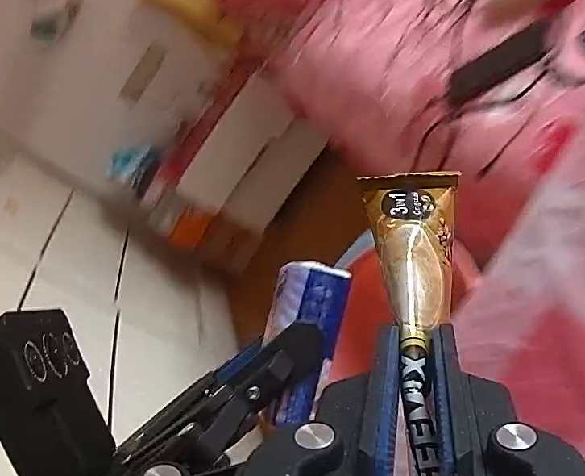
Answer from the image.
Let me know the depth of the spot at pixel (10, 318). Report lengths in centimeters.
Looks like 19.7 cm.
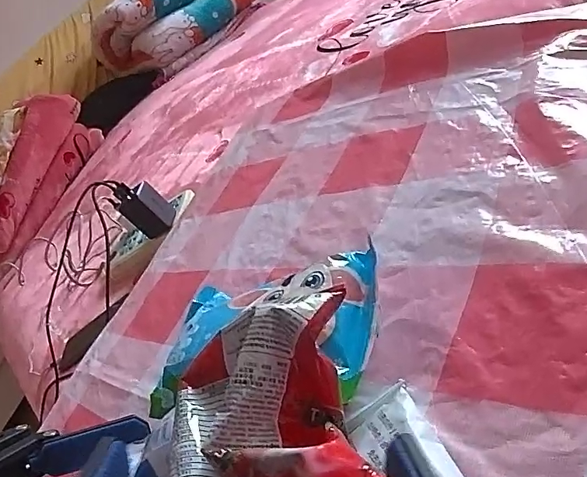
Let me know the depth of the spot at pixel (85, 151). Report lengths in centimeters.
Looks like 166.2 cm.
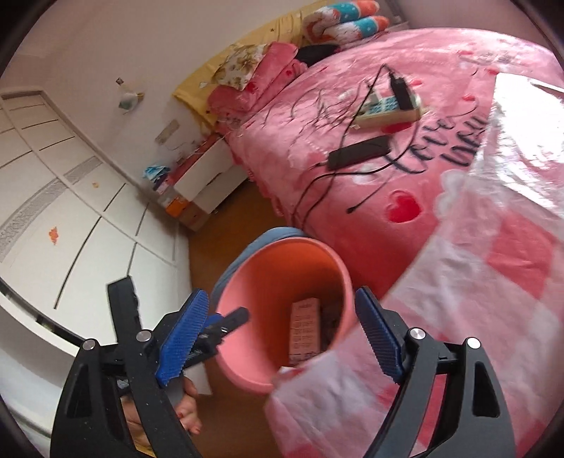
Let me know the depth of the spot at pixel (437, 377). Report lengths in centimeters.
Looks like 8.1 cm.
